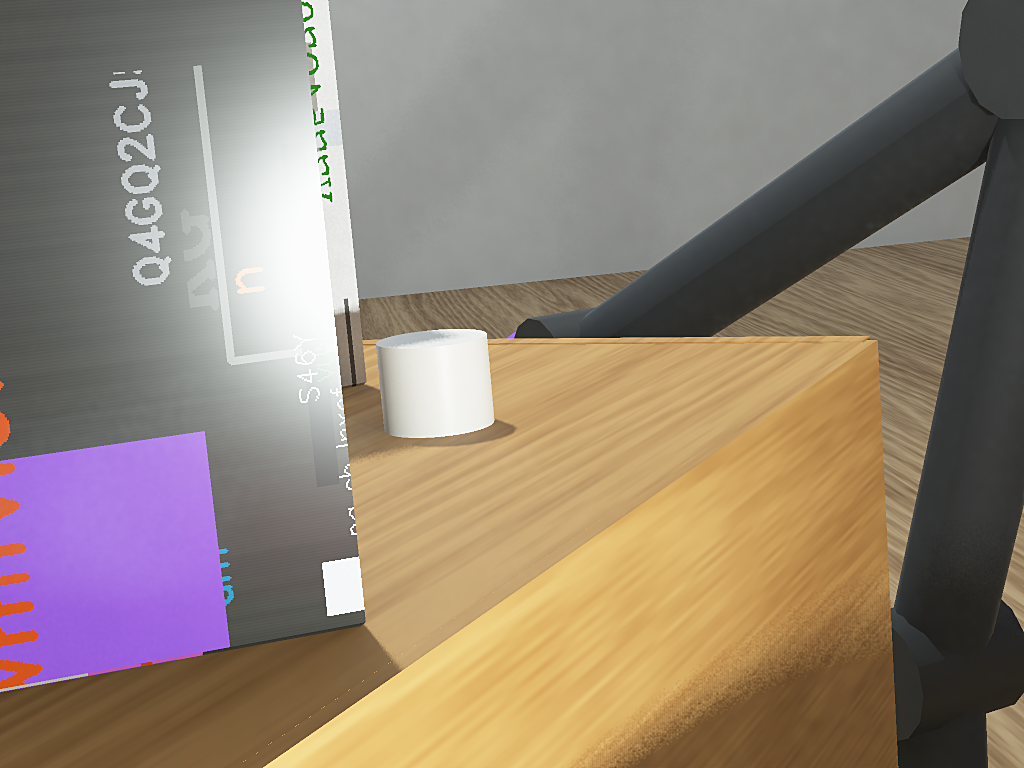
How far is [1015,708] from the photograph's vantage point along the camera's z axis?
1082mm

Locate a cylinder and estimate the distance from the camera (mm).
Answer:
[435, 383], 455 mm

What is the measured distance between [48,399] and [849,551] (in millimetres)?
292

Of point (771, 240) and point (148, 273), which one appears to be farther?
point (771, 240)

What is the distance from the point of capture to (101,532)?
29.0 cm

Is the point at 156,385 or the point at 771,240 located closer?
the point at 156,385

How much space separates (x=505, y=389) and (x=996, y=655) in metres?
0.383

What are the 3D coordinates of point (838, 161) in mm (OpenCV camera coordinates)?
(140, -95, 766)

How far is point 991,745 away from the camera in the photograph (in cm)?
103.1

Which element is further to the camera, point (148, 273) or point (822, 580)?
point (822, 580)

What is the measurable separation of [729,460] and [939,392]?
1.205 ft

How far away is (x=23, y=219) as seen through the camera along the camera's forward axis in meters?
0.279

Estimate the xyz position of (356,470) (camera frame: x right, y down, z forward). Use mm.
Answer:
(-37, 21, 428)

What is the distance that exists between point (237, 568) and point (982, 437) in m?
0.510

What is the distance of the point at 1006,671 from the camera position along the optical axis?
0.807m

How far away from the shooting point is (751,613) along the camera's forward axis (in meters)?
0.438

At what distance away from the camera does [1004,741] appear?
1.035 m

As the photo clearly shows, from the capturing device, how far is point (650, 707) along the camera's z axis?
1.242 feet
